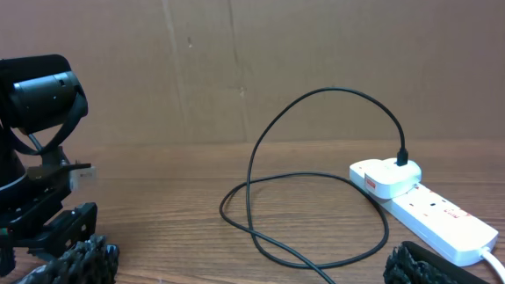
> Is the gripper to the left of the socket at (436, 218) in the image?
yes
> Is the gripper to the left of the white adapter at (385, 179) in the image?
yes
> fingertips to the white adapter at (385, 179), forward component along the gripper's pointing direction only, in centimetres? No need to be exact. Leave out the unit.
25
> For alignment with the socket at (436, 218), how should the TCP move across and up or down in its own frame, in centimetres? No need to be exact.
right: 21, down: 14
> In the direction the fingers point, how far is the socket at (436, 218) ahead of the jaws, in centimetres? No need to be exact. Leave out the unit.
20
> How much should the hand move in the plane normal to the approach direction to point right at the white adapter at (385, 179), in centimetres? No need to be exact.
right: 16, down: 12
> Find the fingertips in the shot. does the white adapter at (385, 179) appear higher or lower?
higher
